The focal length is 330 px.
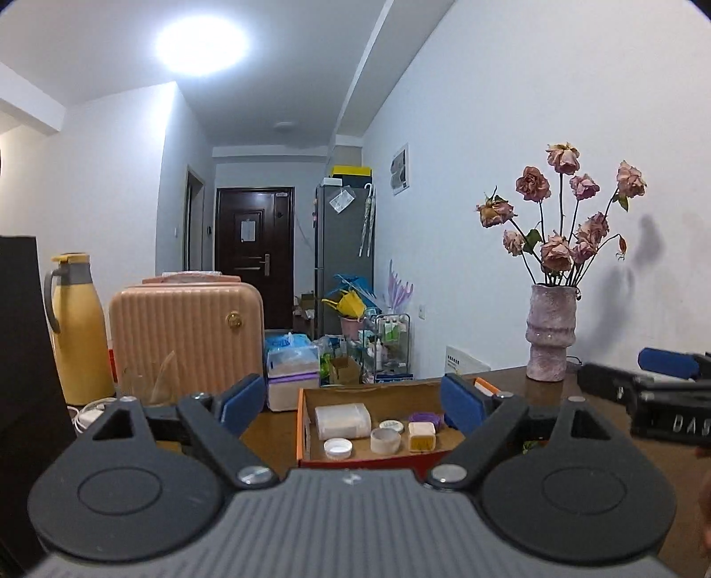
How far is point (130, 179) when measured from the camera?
7.350 ft

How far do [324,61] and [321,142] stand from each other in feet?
6.444

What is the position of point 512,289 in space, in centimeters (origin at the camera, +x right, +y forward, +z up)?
(60.9, 118.6, 2.8)

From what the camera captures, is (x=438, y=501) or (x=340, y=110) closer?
(x=438, y=501)

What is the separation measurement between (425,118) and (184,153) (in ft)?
8.021

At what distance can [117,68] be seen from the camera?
5.650 ft

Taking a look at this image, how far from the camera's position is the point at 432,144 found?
181.9 centimetres

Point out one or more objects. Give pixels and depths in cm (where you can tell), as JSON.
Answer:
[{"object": "clear tape roll", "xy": [385, 440]}, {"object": "white round lid", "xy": [338, 447], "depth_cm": 44.4}, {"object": "white rectangular plastic container", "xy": [342, 420], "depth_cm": 49.3}, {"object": "shallow orange-edged cardboard box", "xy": [307, 427]}, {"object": "cream square block", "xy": [421, 436], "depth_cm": 44.7}]

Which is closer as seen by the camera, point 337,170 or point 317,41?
point 317,41

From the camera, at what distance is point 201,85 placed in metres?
2.399

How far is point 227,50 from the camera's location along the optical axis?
1.926 meters

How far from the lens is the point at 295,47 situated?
78.90 inches

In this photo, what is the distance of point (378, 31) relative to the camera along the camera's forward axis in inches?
66.28

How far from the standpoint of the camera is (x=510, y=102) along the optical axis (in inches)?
41.44

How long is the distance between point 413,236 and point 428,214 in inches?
10.51

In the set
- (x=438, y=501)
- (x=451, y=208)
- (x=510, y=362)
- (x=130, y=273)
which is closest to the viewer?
(x=438, y=501)

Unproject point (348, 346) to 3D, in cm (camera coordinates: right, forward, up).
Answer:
(-5.6, 285.0, -42.8)

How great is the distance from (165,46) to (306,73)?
1269mm
